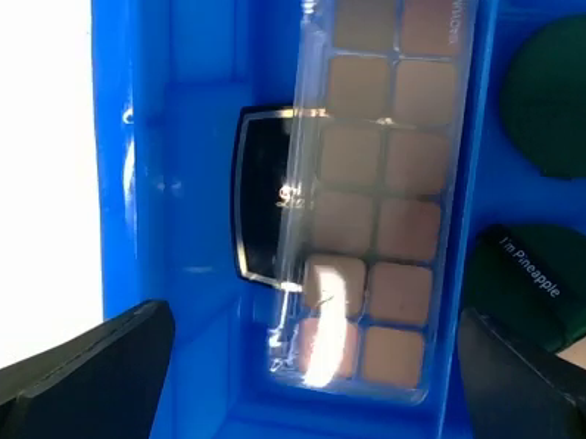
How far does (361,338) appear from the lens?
0.199 metres

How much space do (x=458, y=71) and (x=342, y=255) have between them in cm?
7.0

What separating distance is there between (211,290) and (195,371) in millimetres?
28

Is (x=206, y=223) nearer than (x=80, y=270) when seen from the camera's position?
Yes

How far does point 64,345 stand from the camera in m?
0.114

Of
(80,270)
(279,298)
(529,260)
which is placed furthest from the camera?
(80,270)

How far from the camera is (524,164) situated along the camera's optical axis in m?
0.194

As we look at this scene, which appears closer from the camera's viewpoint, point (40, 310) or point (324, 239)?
point (324, 239)

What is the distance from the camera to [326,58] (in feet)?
0.614

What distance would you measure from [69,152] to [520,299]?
182 mm

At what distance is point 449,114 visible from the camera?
0.180 metres

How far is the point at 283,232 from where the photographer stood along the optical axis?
204 mm

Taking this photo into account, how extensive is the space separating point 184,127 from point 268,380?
0.117 m

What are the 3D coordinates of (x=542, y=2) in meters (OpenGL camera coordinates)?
(0.080, 0.069, -0.183)

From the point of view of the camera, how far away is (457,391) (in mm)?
207

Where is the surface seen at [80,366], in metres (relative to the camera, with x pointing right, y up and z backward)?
(-0.037, -0.026, -0.102)

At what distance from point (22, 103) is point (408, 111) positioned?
0.515 ft

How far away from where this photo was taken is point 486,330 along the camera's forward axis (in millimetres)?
121

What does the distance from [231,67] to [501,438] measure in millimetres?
139

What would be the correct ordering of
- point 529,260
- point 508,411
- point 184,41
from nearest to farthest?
1. point 508,411
2. point 184,41
3. point 529,260

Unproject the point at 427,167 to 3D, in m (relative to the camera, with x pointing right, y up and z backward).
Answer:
(0.044, 0.017, -0.185)

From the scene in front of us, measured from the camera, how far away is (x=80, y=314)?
257 mm

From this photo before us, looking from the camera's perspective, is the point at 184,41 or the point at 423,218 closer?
the point at 184,41
